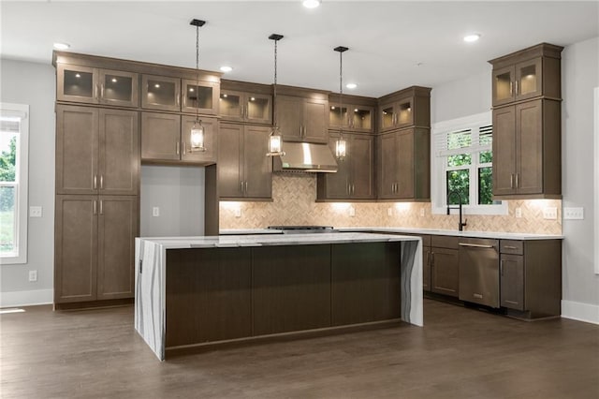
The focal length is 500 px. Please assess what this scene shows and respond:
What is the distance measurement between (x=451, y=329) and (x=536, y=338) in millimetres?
735

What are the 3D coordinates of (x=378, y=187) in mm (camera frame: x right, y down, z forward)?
(1256, -186, 7957)

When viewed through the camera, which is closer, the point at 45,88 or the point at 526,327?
the point at 526,327

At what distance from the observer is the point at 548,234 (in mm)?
5508

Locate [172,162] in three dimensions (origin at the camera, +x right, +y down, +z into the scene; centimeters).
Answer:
(-161, -47, 636)

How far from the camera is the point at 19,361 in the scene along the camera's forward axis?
374 cm

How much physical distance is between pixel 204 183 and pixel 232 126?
868 millimetres

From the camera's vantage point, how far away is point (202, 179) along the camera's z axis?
6.92 metres

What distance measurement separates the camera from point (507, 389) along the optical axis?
318 cm

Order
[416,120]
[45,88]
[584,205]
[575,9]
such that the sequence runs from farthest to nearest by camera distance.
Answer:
[416,120]
[45,88]
[584,205]
[575,9]

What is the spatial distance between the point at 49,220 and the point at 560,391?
5627 mm

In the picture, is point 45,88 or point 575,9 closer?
point 575,9

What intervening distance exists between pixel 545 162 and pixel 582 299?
147cm

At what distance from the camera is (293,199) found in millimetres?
7738

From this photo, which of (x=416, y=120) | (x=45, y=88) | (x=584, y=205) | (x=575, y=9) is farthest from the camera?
(x=416, y=120)

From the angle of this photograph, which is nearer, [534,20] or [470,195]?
[534,20]

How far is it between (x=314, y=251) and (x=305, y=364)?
1.20 metres

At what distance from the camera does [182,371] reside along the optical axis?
3.51 m

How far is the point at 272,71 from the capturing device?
6453 millimetres

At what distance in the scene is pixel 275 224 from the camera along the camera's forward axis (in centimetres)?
759

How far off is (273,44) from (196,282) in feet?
8.90

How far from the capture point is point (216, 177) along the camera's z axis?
21.3ft

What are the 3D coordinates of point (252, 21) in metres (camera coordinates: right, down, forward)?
(-0.44, -1.67, 4.70)
